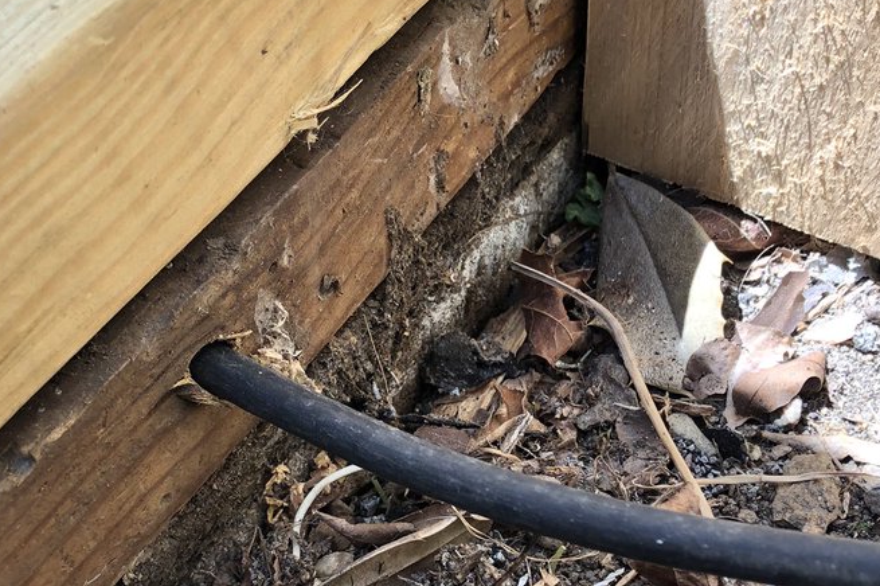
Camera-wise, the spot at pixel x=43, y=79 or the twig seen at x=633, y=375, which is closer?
the spot at pixel x=43, y=79
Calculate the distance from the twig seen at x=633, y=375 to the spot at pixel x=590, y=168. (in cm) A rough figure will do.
7cm
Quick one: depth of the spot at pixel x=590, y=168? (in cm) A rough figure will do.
44cm
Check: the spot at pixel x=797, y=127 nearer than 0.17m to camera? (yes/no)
no
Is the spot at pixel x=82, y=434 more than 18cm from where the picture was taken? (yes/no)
yes
